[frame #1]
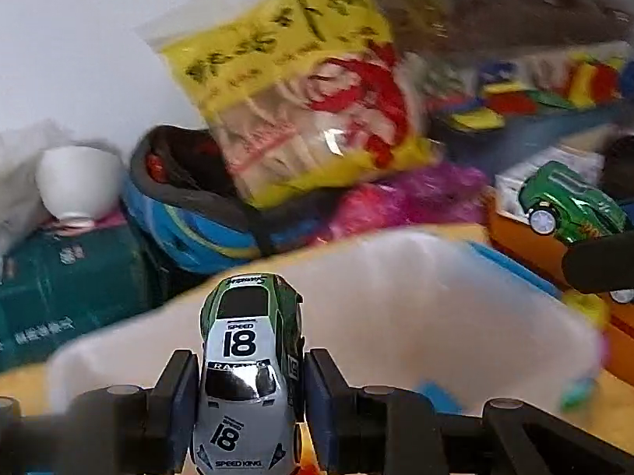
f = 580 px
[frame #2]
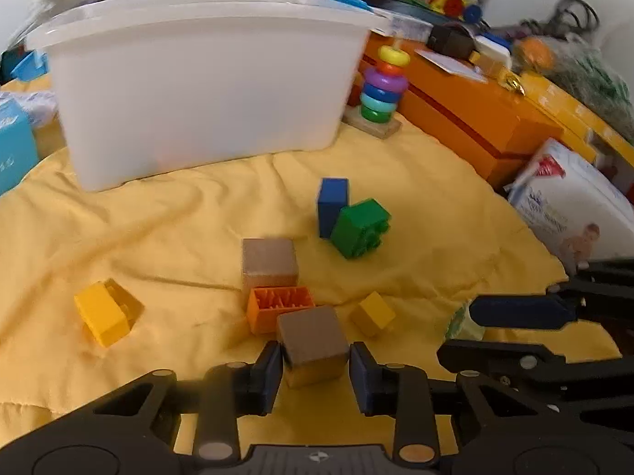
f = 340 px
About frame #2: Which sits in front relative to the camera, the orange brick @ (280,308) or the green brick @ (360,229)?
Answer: The orange brick, I think.
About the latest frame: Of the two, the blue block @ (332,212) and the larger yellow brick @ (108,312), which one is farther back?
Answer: The blue block is deeper.
